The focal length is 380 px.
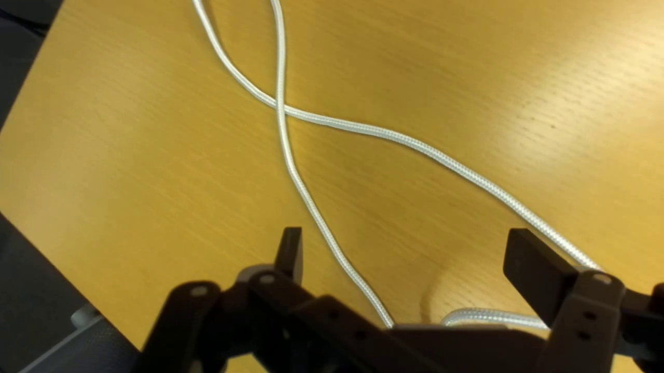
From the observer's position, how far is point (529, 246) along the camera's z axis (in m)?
0.141

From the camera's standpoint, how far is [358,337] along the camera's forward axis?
84 mm

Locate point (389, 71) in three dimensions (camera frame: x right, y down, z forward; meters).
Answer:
(0.039, -0.082, 0.265)

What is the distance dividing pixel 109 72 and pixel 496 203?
0.335 m

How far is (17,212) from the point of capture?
37.4 cm

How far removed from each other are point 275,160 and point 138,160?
130 millimetres

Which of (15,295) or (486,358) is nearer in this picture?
(486,358)

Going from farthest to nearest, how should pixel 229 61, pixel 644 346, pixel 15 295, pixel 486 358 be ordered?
1. pixel 15 295
2. pixel 229 61
3. pixel 644 346
4. pixel 486 358

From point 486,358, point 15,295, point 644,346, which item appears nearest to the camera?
point 486,358

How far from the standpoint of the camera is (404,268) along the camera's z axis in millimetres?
267

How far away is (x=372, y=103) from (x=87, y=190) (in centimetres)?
27.1

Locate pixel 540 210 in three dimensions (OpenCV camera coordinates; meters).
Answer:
(0.131, 0.014, 0.241)

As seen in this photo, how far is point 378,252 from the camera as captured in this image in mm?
272

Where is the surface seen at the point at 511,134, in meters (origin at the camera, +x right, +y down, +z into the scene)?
(0.114, -0.035, 0.244)

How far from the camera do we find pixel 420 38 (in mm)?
259

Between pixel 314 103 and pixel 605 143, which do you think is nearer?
pixel 605 143

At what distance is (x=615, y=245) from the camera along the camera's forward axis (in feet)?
0.756

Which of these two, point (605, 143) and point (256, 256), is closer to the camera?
point (605, 143)

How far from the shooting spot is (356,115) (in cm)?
27.3

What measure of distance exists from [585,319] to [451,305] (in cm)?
17.8

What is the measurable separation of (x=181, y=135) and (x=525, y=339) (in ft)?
0.966

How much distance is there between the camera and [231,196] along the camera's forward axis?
305 millimetres

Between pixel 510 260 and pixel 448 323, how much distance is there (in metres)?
0.119
